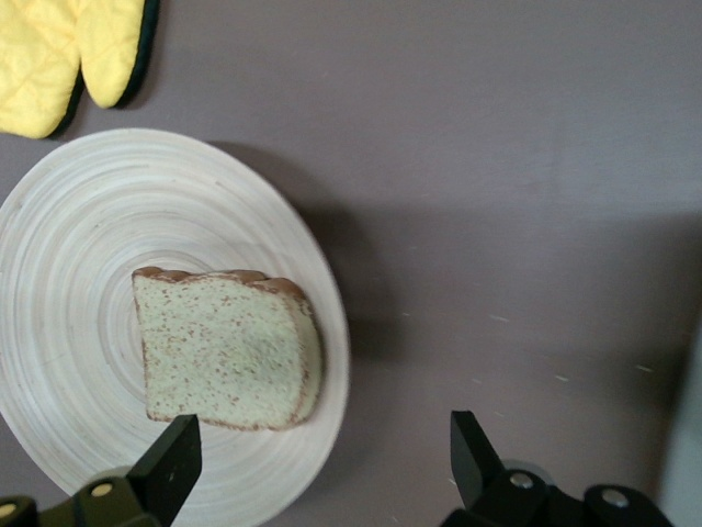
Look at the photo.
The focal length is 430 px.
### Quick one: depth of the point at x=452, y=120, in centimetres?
27.2

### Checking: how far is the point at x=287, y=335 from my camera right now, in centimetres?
27.2

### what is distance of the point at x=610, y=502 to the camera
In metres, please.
0.093

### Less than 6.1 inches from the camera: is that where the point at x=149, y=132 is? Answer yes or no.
No

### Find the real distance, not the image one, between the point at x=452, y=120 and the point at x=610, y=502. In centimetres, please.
23.1

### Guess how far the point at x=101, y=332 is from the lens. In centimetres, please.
34.3

